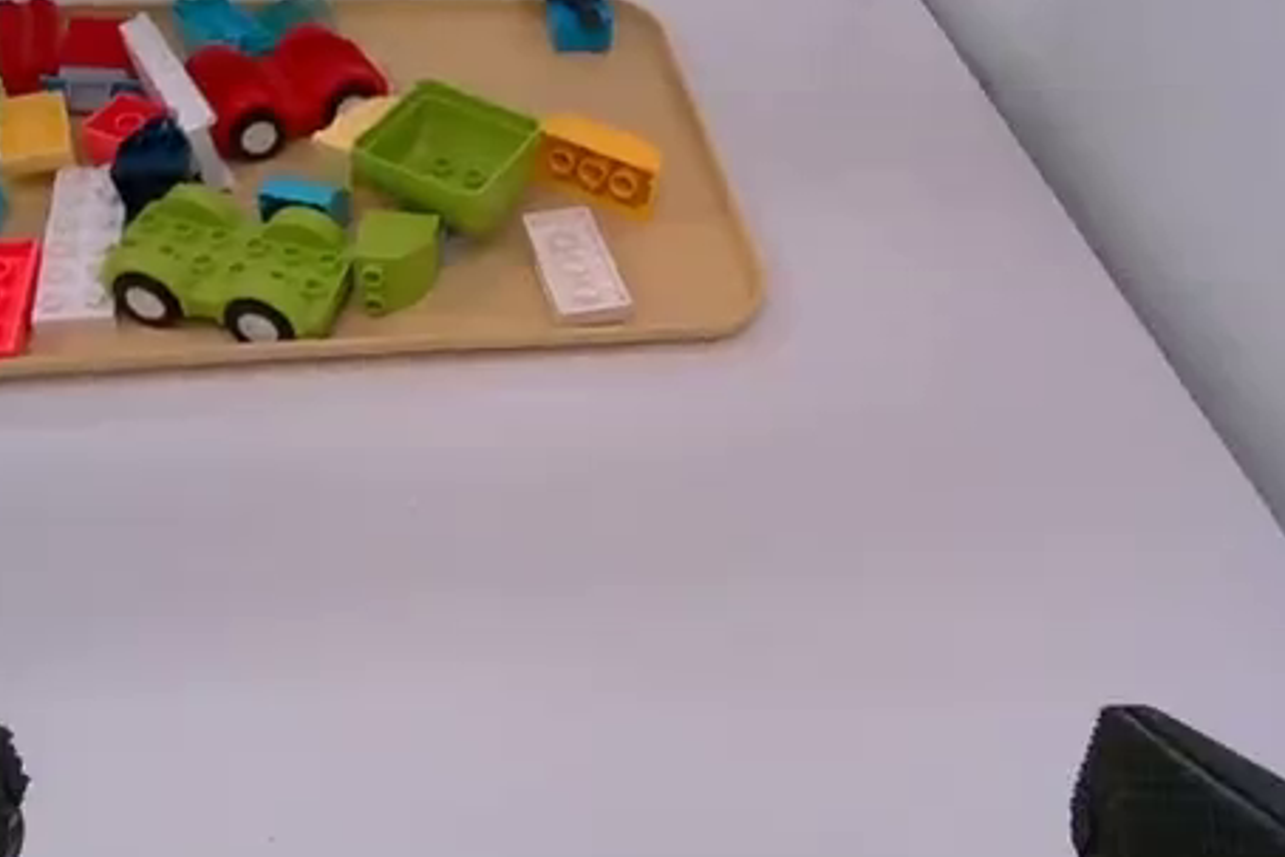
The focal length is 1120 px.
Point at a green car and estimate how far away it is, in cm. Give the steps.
Pixel: (230, 270)
Endpoints: (117, 245), (354, 287)
Span in the image = √((354 - 117)² + (287 - 245)²) = 241 px
Actual span ≈ 9.6 cm
Distance = focal length × actual span / span in the image = 1120 × 9.6 / 241 = 44.6 cm
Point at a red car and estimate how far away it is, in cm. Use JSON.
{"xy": [284, 91], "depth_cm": 53.0}
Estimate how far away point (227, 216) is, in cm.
46.6
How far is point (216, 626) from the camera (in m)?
0.37
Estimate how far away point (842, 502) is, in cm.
42.7
